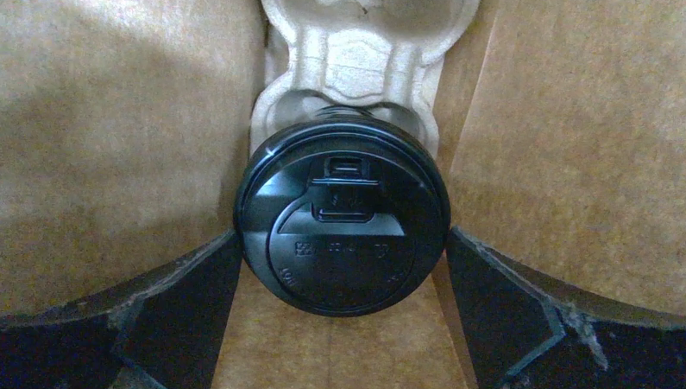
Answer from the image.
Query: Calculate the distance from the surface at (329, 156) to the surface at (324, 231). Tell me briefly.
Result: Straight line: 28 mm.
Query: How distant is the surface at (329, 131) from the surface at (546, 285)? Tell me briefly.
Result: Straight line: 83 mm.
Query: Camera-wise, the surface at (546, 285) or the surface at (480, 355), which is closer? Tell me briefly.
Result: The surface at (546, 285), by the look of it.
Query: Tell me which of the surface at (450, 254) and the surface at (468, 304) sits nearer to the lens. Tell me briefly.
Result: The surface at (468, 304) sits closer.
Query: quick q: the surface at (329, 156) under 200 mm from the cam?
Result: yes
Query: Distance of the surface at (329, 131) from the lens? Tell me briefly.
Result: I'd estimate 134 mm.
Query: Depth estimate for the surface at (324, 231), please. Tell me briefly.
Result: Close to 136 mm.
